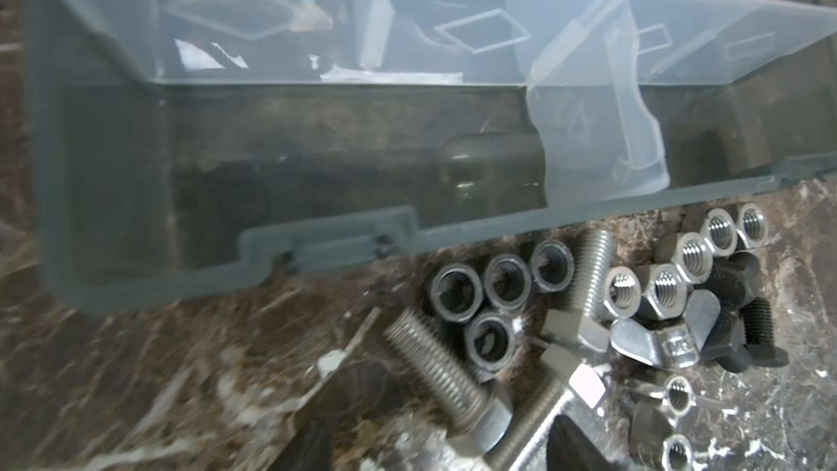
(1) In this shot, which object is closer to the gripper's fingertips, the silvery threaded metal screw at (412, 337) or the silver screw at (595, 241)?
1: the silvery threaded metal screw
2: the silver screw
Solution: 1
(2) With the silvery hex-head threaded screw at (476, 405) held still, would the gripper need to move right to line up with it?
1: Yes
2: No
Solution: 1
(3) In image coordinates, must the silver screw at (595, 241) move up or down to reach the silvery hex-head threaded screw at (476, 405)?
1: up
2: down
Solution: 2
